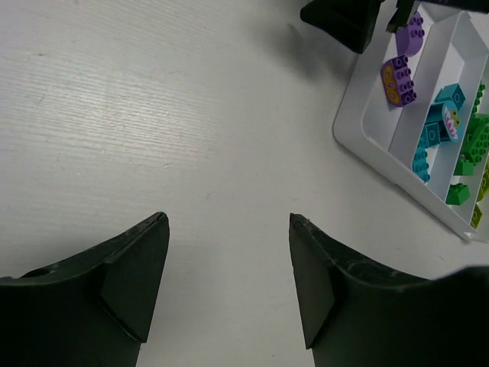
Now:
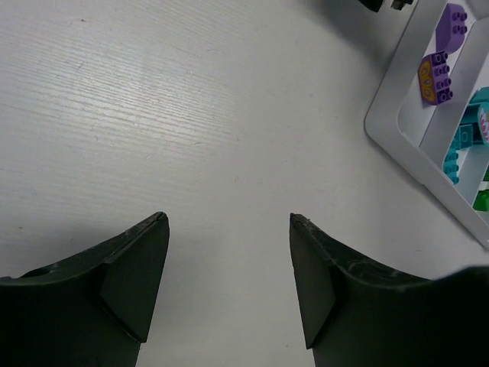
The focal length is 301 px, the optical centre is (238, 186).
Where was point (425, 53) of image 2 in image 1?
[386, 58]
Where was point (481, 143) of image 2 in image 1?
[448, 140]
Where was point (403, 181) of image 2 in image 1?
[376, 182]
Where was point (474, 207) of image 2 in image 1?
[447, 202]
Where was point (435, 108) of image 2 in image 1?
[402, 109]
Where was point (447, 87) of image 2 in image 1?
[410, 89]
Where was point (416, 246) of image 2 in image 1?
[395, 244]
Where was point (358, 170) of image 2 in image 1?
[331, 175]
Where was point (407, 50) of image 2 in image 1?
[368, 57]
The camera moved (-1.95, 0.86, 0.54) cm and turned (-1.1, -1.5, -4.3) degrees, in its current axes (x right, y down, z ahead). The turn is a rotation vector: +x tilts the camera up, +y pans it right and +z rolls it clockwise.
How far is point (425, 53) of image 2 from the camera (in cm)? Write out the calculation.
In image 1: (386, 58)
Lens distortion: small
Without the rotation = (386, 58) rotated by (1.1, 1.5, 4.3) degrees = (407, 61)
Disparity in x = 407 - 425 = -18 px
Pixels from centre = 407 - 238 = 169 px
Depth = (focal length × move right - pixels from centre × move ahead) / disparity = (301 × (-1.95) - 169 × 0.54) / (-18) = (-586.95 - 91.26) / (-18) = -678.21 / (-18) = 37.7 cm
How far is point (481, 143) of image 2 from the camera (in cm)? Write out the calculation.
In image 1: (448, 140)
Lens distortion: small
Without the rotation = (448, 140) rotated by (1.1, 1.5, 4.3) degrees = (464, 150)
Disparity in x = 464 - 481 = -17 px
Pixels from centre = 464 - 238 = 226 px
Depth = (focal length × move right - pixels from centre × move ahead) / disparity = (301 × (-1.95) - 226 × 0.54) / (-17) = (-586.95 - 122.04) / (-17) = -708.99 / (-17) = 41.7 cm
